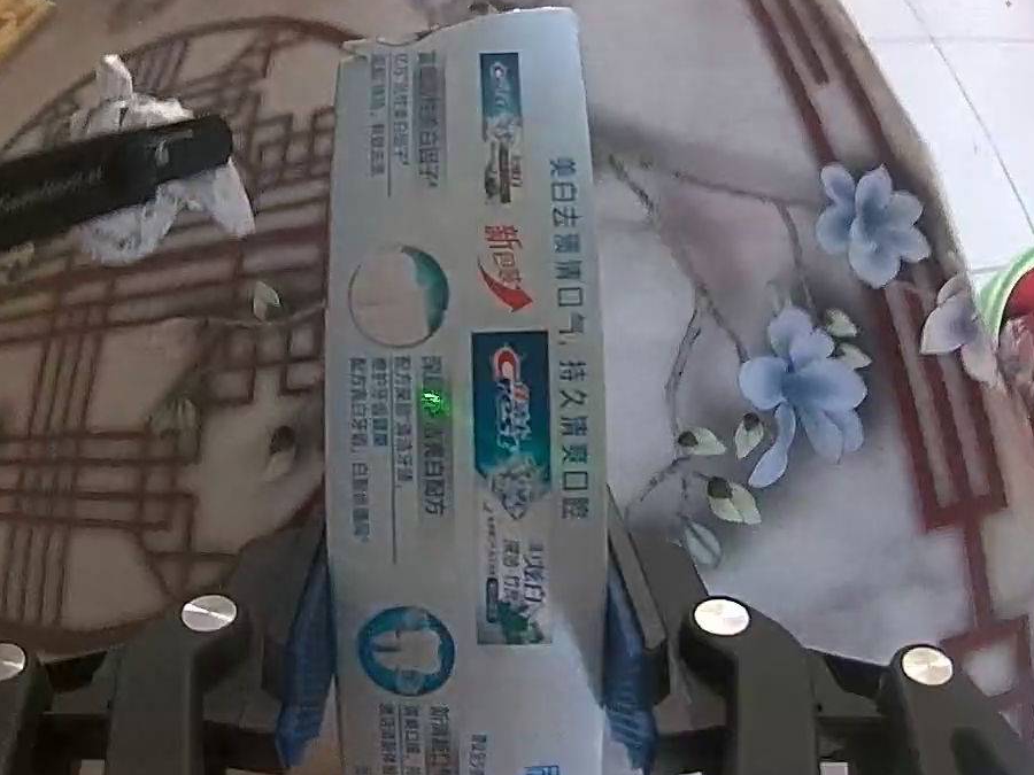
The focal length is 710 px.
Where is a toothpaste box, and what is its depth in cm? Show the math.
Position in the image: (460, 456)
Opposite edges: (325, 485), (606, 480)
Size in pixels = √((606 - 325)² + (485 - 480)²) = 281 px
Actual size ≈ 4.0 cm
Depth = focal length × actual size / size in pixels = 710 × 4.0 / 281 = 10.1 cm
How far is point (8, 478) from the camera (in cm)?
33.2
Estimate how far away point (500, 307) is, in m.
0.100
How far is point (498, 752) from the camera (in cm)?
9.0
